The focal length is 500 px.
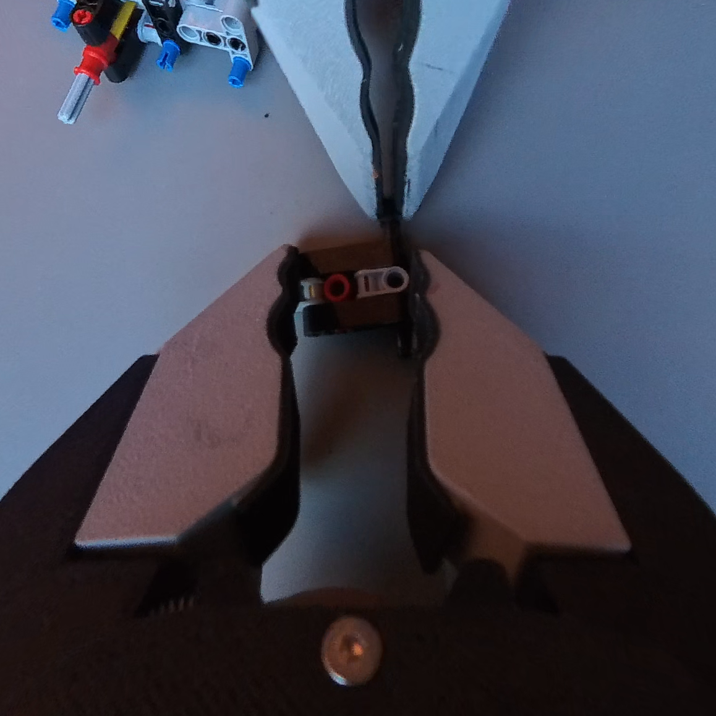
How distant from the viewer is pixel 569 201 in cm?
15.5

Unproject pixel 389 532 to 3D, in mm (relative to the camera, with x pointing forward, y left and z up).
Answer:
(143, -9, -46)

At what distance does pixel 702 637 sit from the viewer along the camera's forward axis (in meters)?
0.058

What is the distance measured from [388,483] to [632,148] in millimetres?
133

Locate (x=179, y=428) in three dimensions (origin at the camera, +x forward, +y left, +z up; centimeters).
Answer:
(8.0, 2.8, -1.0)

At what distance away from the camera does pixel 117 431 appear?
0.080 meters

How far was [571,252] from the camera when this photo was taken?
0.153 m

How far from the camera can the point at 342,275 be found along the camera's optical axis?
0.460ft

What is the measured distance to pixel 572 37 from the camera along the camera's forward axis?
16.2cm

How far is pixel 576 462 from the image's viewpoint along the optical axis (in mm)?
76

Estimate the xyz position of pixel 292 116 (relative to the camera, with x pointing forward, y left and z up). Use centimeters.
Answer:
(15.9, 2.2, 8.2)

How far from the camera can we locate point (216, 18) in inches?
5.67

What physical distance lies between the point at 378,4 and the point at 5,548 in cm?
18.7

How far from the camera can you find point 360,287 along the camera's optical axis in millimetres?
140

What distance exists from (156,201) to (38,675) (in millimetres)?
134
